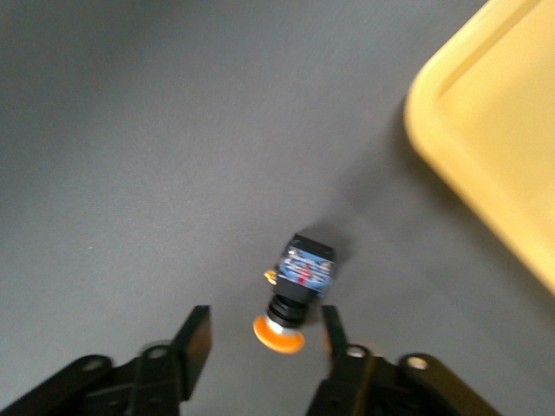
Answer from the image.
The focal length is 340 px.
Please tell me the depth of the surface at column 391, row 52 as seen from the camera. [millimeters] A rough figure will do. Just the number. 214
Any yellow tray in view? yes
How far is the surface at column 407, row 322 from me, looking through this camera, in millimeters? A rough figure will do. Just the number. 257
